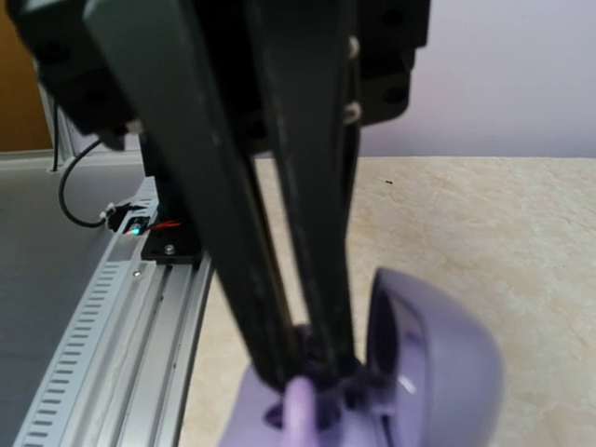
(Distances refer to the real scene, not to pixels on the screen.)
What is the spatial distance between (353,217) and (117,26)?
0.528 metres

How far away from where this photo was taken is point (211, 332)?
1.412 ft

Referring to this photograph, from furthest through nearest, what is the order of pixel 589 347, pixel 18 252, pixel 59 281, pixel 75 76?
pixel 18 252, pixel 59 281, pixel 589 347, pixel 75 76

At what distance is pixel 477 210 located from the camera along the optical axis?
60.3 centimetres

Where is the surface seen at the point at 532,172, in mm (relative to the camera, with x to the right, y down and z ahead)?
(374, -80, 696)

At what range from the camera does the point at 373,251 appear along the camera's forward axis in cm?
53.2

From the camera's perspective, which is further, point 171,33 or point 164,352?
point 164,352

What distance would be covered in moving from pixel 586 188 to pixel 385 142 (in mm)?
331

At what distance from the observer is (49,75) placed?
0.323 ft

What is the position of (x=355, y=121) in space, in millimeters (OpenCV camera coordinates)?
(16, -26, 120)

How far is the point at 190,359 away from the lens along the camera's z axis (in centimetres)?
40.4

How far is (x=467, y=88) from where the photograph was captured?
0.735 meters

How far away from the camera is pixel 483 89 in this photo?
0.735m

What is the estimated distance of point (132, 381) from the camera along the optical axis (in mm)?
380

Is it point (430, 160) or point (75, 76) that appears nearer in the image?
point (75, 76)

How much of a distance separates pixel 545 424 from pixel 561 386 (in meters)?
0.045

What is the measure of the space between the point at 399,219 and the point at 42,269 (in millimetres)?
434

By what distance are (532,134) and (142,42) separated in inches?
32.97

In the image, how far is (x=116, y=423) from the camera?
0.343 metres

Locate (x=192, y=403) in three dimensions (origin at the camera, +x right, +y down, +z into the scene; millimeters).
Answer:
(-81, 144, 363)

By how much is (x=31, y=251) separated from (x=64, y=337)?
17.3 centimetres

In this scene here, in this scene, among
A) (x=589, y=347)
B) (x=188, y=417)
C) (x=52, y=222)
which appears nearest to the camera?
(x=188, y=417)

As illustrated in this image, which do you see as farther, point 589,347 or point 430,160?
point 430,160
